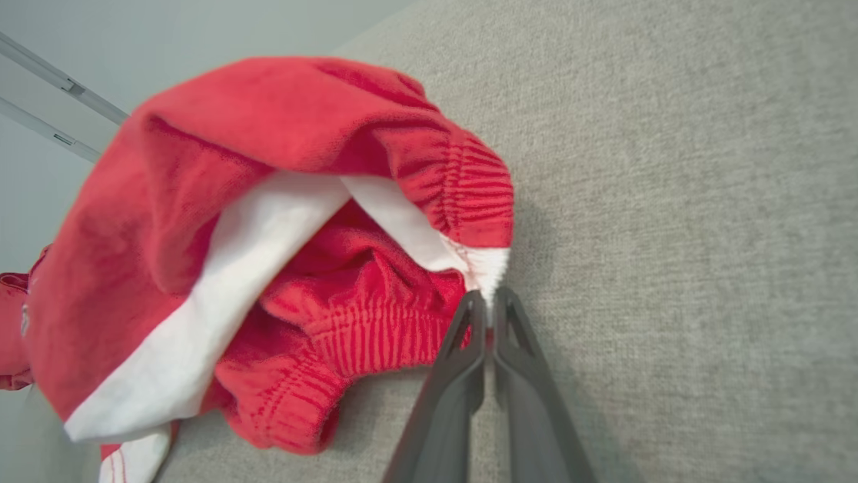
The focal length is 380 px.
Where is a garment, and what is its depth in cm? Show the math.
Location: (289, 191)
Opposite edges: (173, 88), (337, 402)
Span in pixels = √((337 - 173)² + (402 - 88)²) = 354 px
Physical span ≈ 9.2 cm
Distance from the camera = focal length × physical span / span in pixels = 380 × 9.2 / 354 = 9.9 cm
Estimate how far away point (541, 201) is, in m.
0.119
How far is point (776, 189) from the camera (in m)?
0.087
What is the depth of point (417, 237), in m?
0.102
